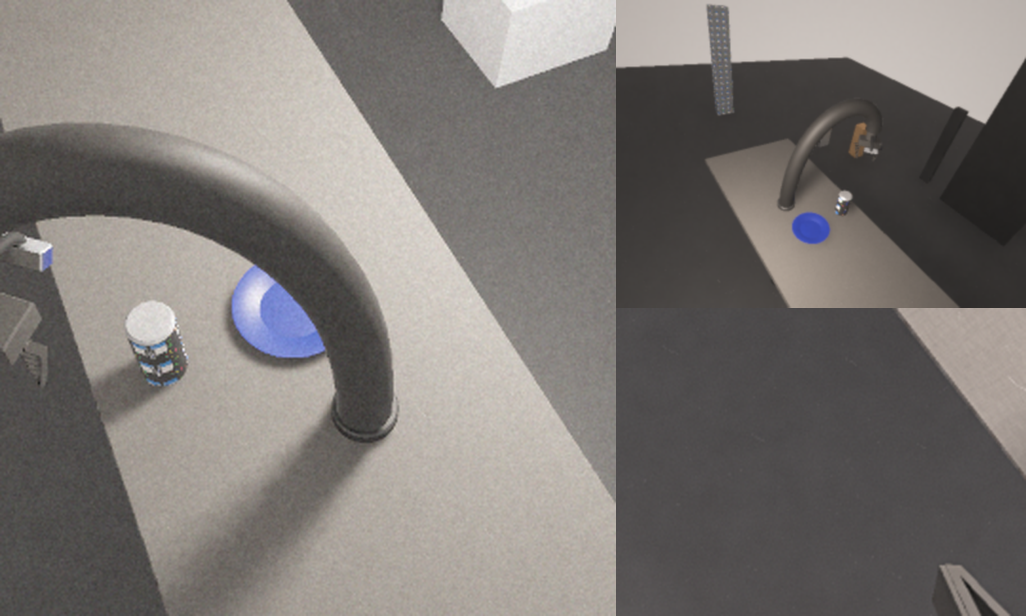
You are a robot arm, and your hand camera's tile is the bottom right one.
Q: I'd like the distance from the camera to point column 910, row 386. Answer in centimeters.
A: 115.5cm
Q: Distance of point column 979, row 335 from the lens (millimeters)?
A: 347mm
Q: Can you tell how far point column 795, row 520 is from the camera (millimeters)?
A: 1300mm
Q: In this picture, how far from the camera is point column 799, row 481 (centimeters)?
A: 124.9cm
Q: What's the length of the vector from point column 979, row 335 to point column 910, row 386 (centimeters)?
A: 81.7cm
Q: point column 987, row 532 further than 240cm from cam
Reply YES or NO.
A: NO
